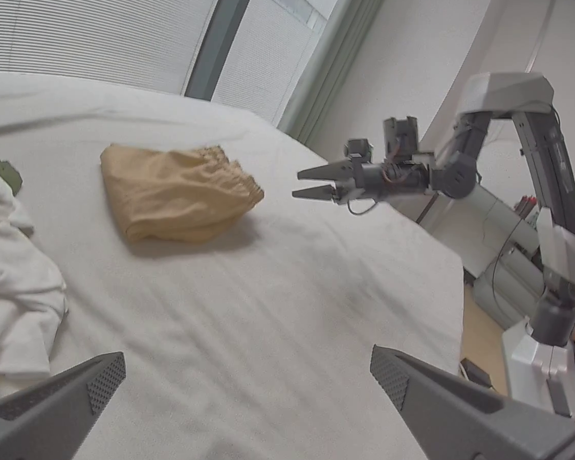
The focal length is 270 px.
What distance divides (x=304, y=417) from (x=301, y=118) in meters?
1.92

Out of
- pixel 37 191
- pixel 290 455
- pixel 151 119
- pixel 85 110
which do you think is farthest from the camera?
pixel 151 119

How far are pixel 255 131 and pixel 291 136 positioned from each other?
2.831 ft

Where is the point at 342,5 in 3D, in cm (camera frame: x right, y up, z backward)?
(43.1, 149.8, -144.6)

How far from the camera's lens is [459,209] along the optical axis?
223.9 centimetres

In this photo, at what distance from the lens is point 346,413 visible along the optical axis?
0.26 meters

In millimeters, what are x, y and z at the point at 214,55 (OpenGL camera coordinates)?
(-363, 934, -1202)

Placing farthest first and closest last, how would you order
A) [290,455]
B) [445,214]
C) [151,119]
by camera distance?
[445,214] > [151,119] > [290,455]

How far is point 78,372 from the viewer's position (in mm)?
61

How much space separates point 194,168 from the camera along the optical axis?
0.43 meters

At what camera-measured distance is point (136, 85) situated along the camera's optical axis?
106.8 cm

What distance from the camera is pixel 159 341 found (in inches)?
8.76

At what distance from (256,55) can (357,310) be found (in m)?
1.55

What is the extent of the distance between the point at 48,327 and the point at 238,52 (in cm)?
158.6

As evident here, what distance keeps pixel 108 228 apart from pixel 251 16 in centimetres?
149.2

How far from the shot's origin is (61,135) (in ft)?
1.24

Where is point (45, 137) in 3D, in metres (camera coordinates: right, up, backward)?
(-0.444, 0.174, -0.346)

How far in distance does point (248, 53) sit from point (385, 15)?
121.0cm

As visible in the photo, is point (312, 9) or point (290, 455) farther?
point (312, 9)

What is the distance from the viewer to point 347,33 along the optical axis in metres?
1.62

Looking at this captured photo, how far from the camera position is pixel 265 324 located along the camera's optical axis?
1.013 ft

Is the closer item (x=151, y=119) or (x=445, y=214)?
(x=151, y=119)

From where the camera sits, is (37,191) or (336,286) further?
(336,286)
